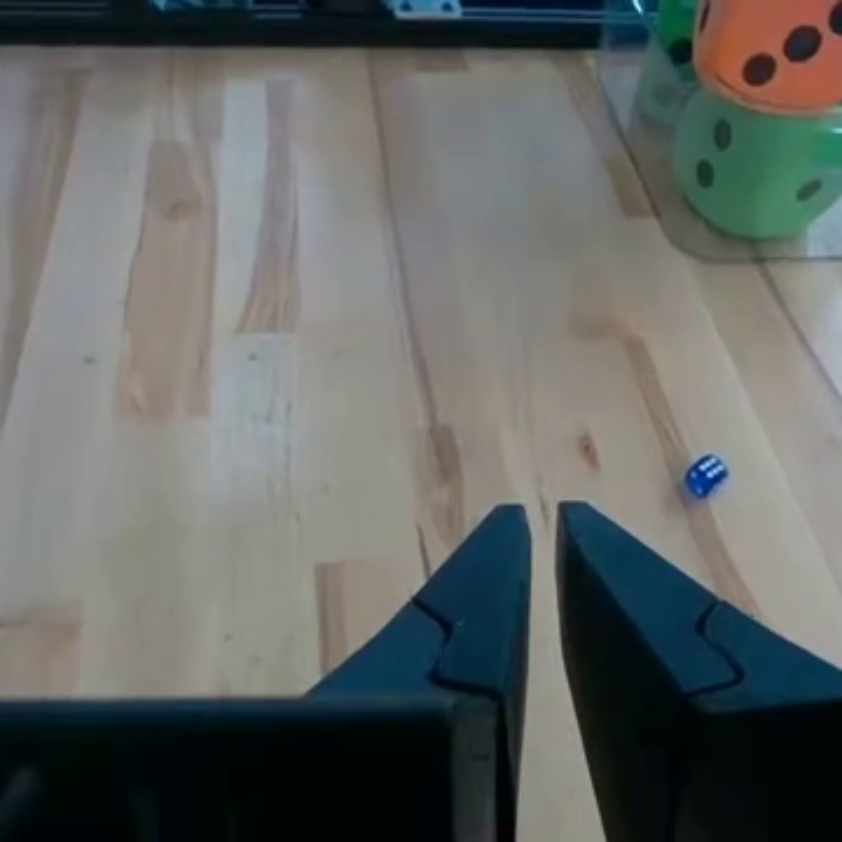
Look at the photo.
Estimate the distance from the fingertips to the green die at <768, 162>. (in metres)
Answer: 0.378
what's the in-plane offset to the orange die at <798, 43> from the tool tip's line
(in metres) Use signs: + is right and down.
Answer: [0.143, -0.098]
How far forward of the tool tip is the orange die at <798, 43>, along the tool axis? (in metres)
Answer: 0.314
